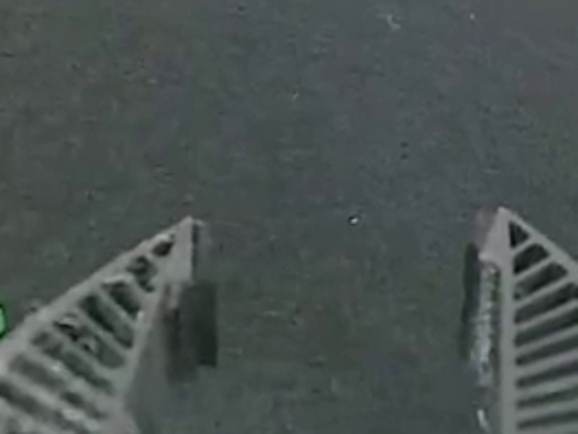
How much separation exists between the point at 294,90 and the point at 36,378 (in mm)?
164

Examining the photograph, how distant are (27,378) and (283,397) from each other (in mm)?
109

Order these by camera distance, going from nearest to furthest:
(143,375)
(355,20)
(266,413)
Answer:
(143,375) → (266,413) → (355,20)

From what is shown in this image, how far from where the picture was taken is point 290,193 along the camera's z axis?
23.7cm

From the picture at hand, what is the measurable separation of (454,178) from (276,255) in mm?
50

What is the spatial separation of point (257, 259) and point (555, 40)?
114 millimetres

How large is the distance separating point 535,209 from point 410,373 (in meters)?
0.055

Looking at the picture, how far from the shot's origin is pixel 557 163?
24.9 cm

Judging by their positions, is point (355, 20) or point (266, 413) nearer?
point (266, 413)

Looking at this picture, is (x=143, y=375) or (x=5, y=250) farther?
(x=5, y=250)

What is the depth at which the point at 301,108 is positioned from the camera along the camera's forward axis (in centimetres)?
25.4

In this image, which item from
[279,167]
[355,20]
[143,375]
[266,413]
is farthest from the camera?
[355,20]

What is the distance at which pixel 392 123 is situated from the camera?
0.253 meters

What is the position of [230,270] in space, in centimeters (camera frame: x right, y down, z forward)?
(-1.3, 1.2, 22.4)

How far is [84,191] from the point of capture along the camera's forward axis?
23.3 centimetres

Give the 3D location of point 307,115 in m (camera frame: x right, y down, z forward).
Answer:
(0.005, -0.026, 0.252)

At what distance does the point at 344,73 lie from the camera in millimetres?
263

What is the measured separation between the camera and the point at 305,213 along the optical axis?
234 millimetres

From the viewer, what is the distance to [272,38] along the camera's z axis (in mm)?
269

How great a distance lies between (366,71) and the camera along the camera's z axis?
0.264 metres

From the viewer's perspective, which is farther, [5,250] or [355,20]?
[355,20]

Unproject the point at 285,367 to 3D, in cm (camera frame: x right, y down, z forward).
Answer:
(-0.1, 3.1, 21.1)
